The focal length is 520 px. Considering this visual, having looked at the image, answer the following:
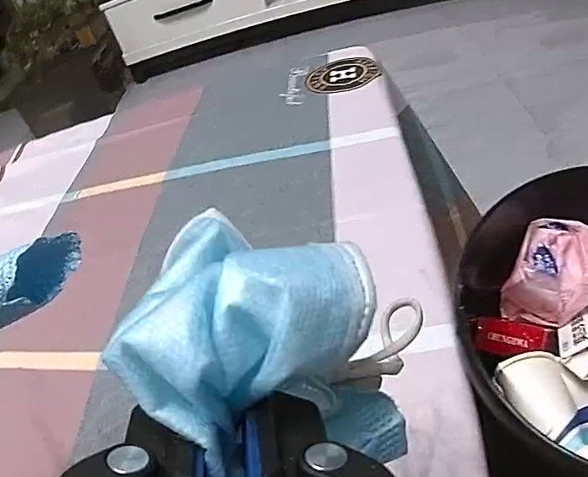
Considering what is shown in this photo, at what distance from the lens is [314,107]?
49.0 cm

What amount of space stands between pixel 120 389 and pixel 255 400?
23.2cm

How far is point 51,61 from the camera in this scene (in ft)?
6.24

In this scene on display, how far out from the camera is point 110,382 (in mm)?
298

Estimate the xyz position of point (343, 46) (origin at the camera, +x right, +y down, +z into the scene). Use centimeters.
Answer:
(18.1, -65.7, 170.0)

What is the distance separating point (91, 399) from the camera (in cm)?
29.1

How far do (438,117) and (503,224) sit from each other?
96.6 centimetres

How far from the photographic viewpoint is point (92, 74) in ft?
5.61

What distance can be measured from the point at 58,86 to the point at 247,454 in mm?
1960

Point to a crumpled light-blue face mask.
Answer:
[253, 320]

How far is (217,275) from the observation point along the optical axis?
9.7 centimetres

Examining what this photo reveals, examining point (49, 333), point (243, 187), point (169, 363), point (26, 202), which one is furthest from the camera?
point (26, 202)

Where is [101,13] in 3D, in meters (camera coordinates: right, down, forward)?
(-0.735, -0.890, 1.804)

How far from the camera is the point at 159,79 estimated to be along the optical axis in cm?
193.9

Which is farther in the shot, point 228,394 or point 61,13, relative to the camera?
point 61,13

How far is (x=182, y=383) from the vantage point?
0.08m

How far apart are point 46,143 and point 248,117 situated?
0.31m

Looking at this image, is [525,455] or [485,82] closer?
[525,455]
